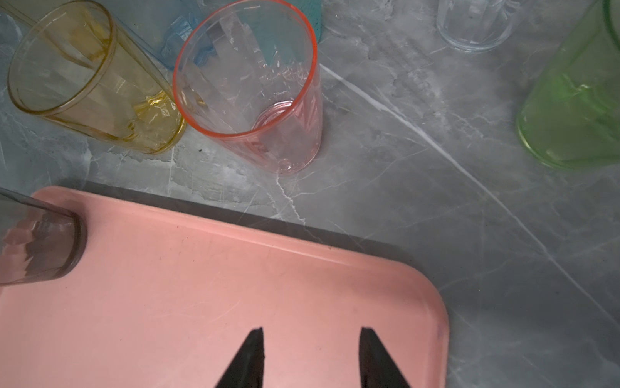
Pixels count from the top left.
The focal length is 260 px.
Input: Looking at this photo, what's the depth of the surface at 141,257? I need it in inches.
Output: Its depth is about 8.8 in.
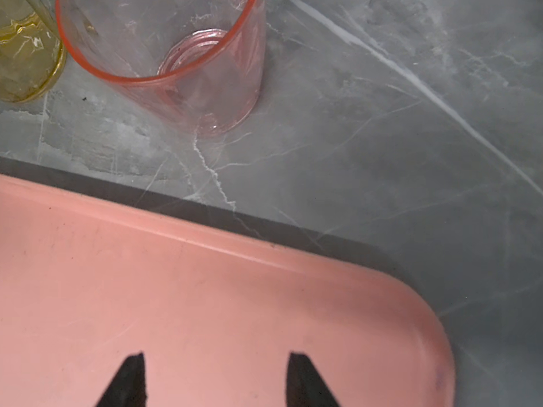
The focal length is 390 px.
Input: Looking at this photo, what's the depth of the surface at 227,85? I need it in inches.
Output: Its depth is about 6.1 in.
